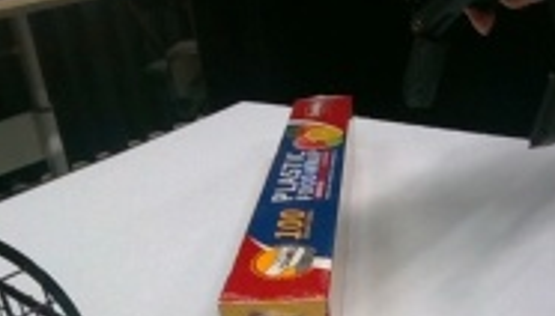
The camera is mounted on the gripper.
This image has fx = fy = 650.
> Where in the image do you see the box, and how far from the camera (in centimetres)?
(293, 222), 36.8 centimetres
